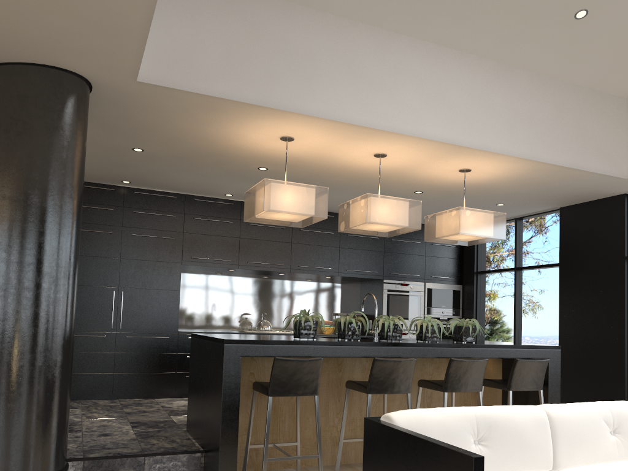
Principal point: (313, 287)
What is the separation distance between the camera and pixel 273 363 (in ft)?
12.2

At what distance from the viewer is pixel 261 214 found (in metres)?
4.47

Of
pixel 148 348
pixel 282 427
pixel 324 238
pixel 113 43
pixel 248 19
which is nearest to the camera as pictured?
pixel 113 43

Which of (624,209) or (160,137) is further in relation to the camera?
(624,209)

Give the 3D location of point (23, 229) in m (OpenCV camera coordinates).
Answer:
(-1.76, -0.35, 3.28)

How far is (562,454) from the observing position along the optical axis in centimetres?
286

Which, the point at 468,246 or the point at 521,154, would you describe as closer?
the point at 521,154

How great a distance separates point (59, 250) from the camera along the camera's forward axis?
3369mm

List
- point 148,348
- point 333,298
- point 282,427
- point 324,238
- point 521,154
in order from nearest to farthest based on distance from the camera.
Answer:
point 282,427 < point 521,154 < point 148,348 < point 324,238 < point 333,298

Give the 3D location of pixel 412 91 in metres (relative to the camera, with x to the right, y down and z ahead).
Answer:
(0.80, -1.60, 4.40)

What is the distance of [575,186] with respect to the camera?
18.9 ft

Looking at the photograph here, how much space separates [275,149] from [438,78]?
4.94ft

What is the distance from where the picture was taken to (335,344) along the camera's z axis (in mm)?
4010

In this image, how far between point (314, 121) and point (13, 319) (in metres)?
2.49

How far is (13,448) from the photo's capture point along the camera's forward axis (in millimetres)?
3206

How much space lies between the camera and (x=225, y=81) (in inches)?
149

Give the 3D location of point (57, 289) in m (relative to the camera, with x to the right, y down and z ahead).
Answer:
(-1.59, 0.01, 3.36)

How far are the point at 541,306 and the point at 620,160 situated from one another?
227cm

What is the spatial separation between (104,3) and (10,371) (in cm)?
213

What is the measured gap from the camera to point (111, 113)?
163 inches

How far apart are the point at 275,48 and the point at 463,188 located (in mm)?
2893

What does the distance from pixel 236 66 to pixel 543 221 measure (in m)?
4.91
